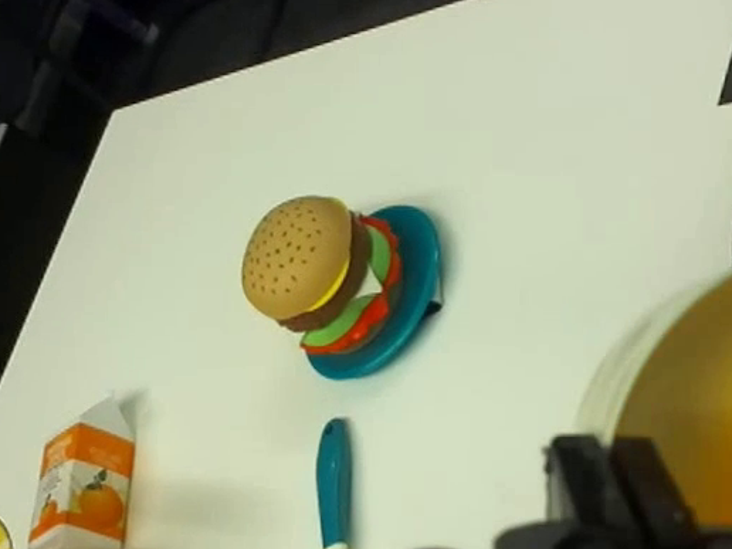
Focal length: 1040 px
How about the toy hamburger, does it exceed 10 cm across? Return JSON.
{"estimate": false}

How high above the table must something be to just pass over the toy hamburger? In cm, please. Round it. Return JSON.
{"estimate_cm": 6}

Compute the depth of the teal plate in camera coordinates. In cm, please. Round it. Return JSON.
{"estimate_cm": 52}

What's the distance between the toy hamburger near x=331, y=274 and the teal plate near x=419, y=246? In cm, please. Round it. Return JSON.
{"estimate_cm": 5}

